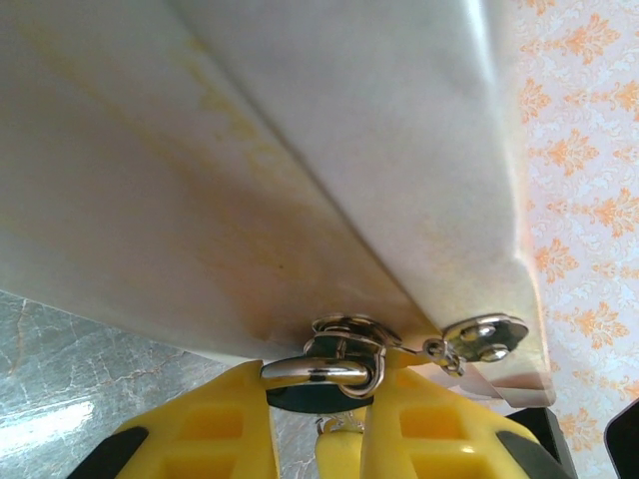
| the patterned wall located at [589, 199] to the tin located at [300, 150] straight line (centimetres) | 56.9 |
| the tin located at [300, 150] distance from viewpoint (centimetres) | 5.2 |
| camera proximity the small hasp plate located at [484, 337] vs the patterned wall located at [589, 199] | small hasp plate |
| depth to the point at [126, 454] (centimetres) | 5.7 |
| the point at [602, 95] z distance from camera (centimetres) | 48.7 |
| more distant of the point at [297, 176] / the point at [547, 436] | point at [547, 436] |
